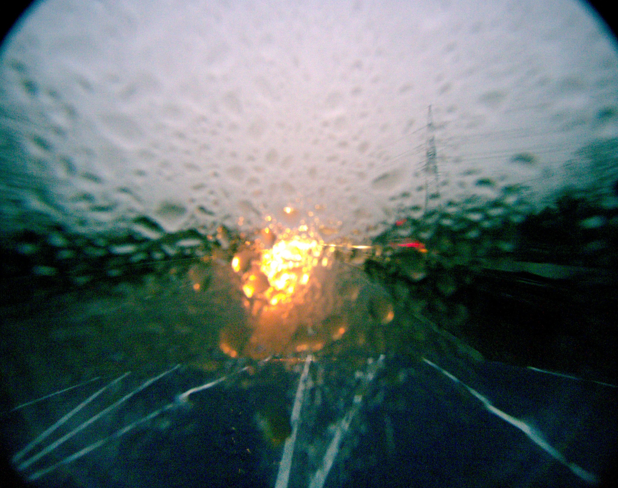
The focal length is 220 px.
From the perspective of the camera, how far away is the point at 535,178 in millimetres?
38578

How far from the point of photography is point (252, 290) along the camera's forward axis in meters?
8.12

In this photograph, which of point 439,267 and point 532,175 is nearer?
point 439,267

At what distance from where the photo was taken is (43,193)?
48.9 ft

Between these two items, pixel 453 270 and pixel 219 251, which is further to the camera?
pixel 219 251

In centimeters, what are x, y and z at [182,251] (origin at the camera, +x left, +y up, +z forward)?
(2100, -80, 3570)

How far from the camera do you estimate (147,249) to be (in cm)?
3077

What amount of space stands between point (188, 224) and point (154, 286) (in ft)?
105

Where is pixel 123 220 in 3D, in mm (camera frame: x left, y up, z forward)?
(28847, 3954, 33489)

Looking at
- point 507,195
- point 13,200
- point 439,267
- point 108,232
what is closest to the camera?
point 439,267

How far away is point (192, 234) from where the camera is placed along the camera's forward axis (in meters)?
36.7

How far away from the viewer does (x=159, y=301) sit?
703 cm

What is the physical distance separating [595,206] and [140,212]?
45.4 metres

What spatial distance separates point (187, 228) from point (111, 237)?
933 cm

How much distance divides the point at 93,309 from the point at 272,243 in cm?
1303

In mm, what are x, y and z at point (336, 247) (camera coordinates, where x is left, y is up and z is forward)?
(-4069, -130, 34065)

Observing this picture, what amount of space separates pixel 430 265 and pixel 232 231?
45.7m

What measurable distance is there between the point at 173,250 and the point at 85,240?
9.59m

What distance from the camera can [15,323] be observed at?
292 inches

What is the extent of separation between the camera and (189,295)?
7.74m

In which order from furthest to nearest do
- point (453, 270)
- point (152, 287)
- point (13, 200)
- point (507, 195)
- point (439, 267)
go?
point (507, 195) > point (13, 200) > point (152, 287) > point (439, 267) > point (453, 270)

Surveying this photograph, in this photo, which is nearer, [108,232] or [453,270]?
[453,270]

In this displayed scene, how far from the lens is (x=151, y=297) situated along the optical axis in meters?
7.59
